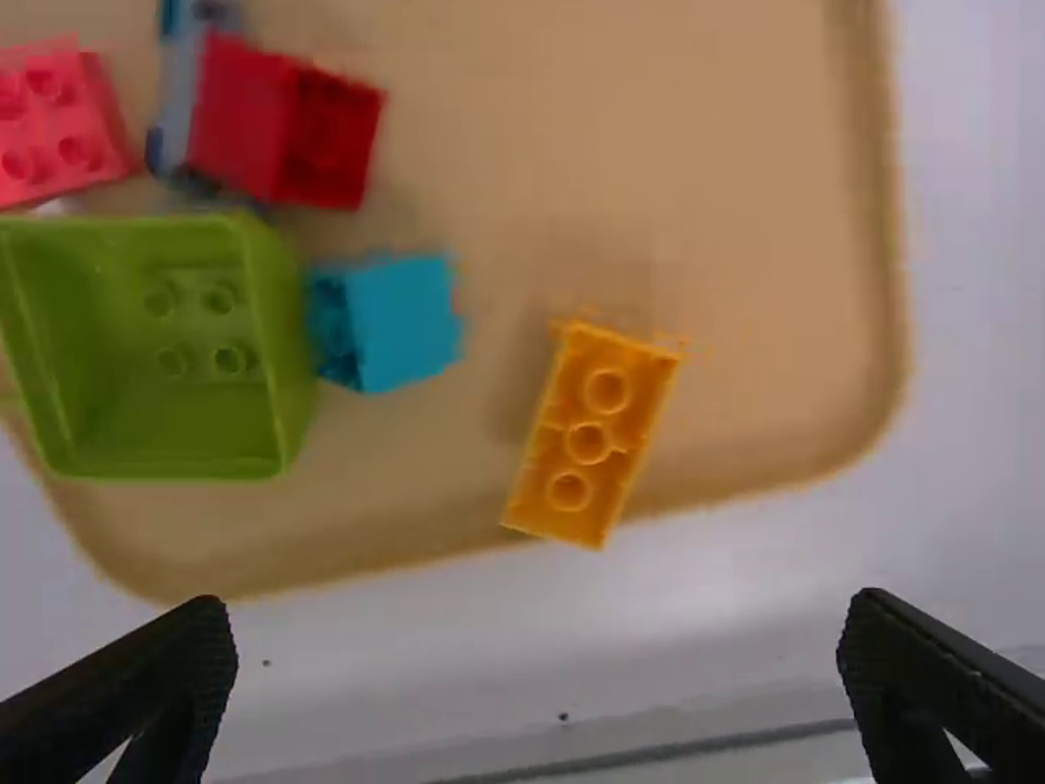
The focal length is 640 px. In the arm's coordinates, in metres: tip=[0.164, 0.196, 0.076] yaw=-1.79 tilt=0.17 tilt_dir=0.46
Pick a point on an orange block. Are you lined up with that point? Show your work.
Orange block: pixel (593, 430)
Going straight down, the gripper lands at: (572, 422)
Offset right in the image ≈ 0.006 m
Offset up in the image ≈ -0.003 m
Image right, in the arm's axes = (cos(yaw), sin(yaw)) = (cos(-1.79), sin(-1.79)) = (-0.217, -0.976)
Image up, in the arm's axes = (-sin(yaw), cos(yaw)) = (0.976, -0.217)
Move = offset right * image right + offset up * image up = 0.006 * (-0.217, -0.976) + (-0.003) * (0.976, -0.217) = (-0.004, -0.005) m
Goal = tip + move = (0.164, 0.196) + (-0.004, -0.005) = (0.160, 0.191) m
Length of the move = sqrt((-0.004)^2 + (-0.005)^2) = 0.006 m
Lined up (within 0.02 m)? 0.006 < 0.02, so yes
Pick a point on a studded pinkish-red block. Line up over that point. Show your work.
Studded pinkish-red block: pixel (59, 128)
Going straight down, the gripper lands at: (572, 422)
Offset right in the image ≈ -0.132 m
Offset up in the image ≈ 0.078 m
Image right, in the arm's axes = (cos(yaw), sin(yaw)) = (cos(-1.79), sin(-1.79)) = (-0.217, -0.976)
Image up, in the arm's axes = (-sin(yaw), cos(yaw)) = (0.976, -0.217)
Move = offset right * image right + offset up * image up = -0.132 * (-0.217, -0.976) + 0.078 * (0.976, -0.217) = (0.105, 0.112) m
Goal = tip + move = (0.164, 0.196) + (0.105, 0.112) = (0.269, 0.308) m
Length of the move = sqrt(0.105^2 + 0.112^2) = 0.154 m
Lined up to begin with (within 0.02 m)? 0.154 >= 0.02, so no
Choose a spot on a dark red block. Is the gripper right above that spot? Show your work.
Dark red block: pixel (283, 128)
Going straight down, the gripper lands at: (572, 422)
Offset right in the image ≈ -0.066 m
Offset up in the image ≈ 0.075 m
Image right, in the arm's axes = (cos(yaw), sin(yaw)) = (cos(-1.79), sin(-1.79)) = (-0.217, -0.976)
Image up, in the arm's axes = (-sin(yaw), cos(yaw)) = (0.976, -0.217)
Move = offset right * image right + offset up * image up = -0.066 * (-0.217, -0.976) + 0.075 * (0.976, -0.217) = (0.088, 0.048) m
Goal = tip + move = (0.164, 0.196) + (0.088, 0.048) = (0.252, 0.244) m
Length of the move = sqrt(0.088^2 + 0.048^2) = 0.100 m
Lined up (within 0.02 m)? 0.100 >= 0.02, so no
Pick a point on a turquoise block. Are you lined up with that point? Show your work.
Turquoise block: pixel (391, 322)
Going straight down, the gripper lands at: (572, 422)
Offset right in the image ≈ -0.047 m
Offset up in the image ≈ 0.028 m
Image right, in the arm's axes = (cos(yaw), sin(yaw)) = (cos(-1.79), sin(-1.79)) = (-0.217, -0.976)
Image up, in the arm's axes = (-sin(yaw), cos(yaw)) = (0.976, -0.217)
Move = offset right * image right + offset up * image up = -0.047 * (-0.217, -0.976) + 0.028 * (0.976, -0.217) = (0.038, 0.040) m
Goal = tip + move = (0.164, 0.196) + (0.038, 0.040) = (0.202, 0.236) m
Length of the move = sqrt(0.038^2 + 0.040^2) = 0.055 m
Lined up (within 0.02 m)? 0.055 >= 0.02, so no
